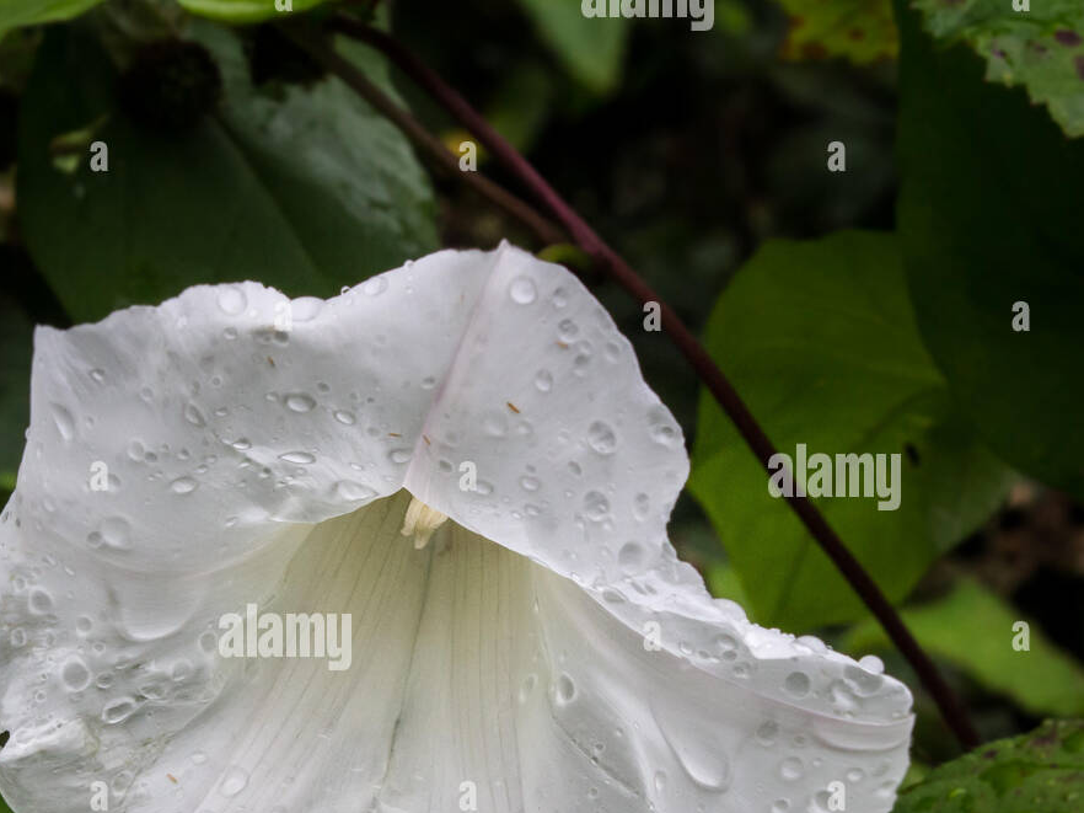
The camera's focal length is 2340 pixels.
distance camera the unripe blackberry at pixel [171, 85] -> 19.5 centimetres
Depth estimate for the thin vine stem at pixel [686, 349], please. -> 18.0 centimetres
